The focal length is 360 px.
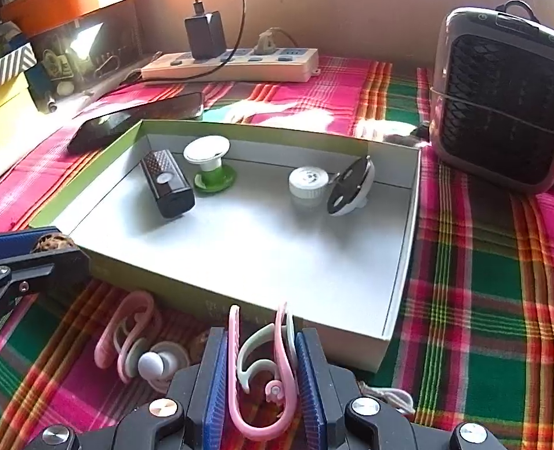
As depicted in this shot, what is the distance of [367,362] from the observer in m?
0.149

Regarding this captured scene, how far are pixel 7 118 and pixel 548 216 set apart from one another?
0.672 meters

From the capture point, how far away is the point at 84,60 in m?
0.511

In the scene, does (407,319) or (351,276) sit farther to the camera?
(351,276)

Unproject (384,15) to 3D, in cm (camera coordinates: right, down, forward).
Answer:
(16.2, -31.4, 45.3)

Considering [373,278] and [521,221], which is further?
[521,221]

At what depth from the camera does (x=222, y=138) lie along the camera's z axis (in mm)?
260

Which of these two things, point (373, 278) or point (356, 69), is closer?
point (373, 278)

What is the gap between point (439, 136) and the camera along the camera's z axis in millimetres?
255

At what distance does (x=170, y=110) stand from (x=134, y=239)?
189 mm

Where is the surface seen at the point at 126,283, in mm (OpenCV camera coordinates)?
(-88, 34, 194)

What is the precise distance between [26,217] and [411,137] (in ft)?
1.202

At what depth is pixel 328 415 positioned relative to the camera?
0.238 ft

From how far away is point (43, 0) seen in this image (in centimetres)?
40.3

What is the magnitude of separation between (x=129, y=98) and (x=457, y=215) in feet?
1.443

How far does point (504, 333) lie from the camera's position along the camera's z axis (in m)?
0.162

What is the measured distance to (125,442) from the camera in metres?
0.060
